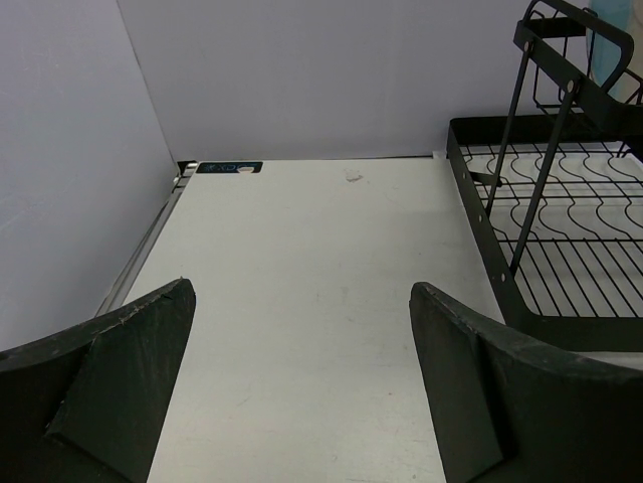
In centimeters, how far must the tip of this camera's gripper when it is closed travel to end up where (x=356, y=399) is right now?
25.0

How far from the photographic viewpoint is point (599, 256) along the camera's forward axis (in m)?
0.461

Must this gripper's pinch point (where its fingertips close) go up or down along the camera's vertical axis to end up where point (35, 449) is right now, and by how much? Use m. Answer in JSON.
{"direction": "down", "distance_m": 0.019}

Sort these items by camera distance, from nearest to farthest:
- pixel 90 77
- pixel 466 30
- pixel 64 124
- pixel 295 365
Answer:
pixel 295 365 < pixel 64 124 < pixel 90 77 < pixel 466 30

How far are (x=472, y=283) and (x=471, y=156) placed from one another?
26.8cm

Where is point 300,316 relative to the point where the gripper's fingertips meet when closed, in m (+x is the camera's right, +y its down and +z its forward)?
(-0.009, 0.061, 0.284)

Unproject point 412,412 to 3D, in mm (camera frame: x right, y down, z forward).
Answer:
(88, 148, 350)

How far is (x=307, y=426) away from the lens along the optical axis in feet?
1.138

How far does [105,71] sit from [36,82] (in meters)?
0.127

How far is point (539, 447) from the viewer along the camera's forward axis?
0.211 feet

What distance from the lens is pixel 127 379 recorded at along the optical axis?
3.90 inches

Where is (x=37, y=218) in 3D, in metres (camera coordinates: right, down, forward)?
(-0.289, -0.028, 0.408)

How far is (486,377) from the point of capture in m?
0.082

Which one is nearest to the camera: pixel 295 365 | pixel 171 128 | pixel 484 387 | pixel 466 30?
pixel 484 387

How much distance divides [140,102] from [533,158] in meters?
0.613

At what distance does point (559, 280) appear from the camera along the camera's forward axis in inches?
17.28

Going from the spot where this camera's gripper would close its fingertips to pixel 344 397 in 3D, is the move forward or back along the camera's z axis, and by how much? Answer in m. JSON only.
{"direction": "forward", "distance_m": 0.214}

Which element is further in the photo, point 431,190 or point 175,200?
point 175,200

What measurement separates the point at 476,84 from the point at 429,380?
23.46 inches

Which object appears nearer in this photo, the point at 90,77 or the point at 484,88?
the point at 90,77

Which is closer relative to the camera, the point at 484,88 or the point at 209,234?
the point at 209,234

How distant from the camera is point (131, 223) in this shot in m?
0.578

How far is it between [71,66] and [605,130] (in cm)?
52.5

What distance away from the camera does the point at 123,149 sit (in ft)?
1.825

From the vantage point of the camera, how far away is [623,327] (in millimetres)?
328

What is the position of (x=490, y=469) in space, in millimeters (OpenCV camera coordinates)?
(37, 46, 81)

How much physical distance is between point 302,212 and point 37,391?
503 millimetres
